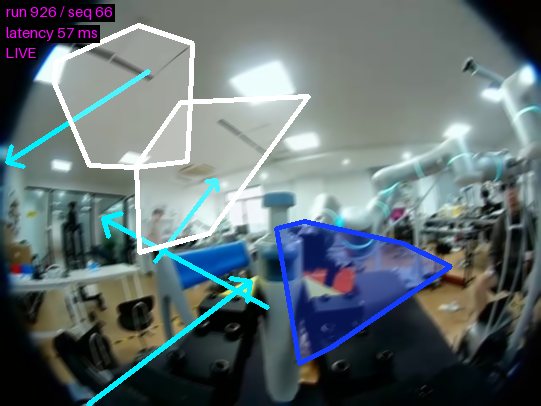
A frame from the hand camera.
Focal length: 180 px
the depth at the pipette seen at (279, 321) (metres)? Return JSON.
{"result_m": 0.08}

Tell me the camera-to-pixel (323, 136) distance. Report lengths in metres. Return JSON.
{"result_m": 3.22}

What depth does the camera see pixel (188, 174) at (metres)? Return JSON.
{"result_m": 4.30}

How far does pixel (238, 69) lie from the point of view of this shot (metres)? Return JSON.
{"result_m": 1.42}

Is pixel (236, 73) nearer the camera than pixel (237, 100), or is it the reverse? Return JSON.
{"result": "pixel (236, 73)"}

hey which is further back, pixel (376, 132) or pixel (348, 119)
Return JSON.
{"result": "pixel (376, 132)"}

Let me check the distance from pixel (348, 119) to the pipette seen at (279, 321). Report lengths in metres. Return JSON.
{"result_m": 3.20}

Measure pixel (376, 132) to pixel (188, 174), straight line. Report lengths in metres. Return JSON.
{"result_m": 4.60}

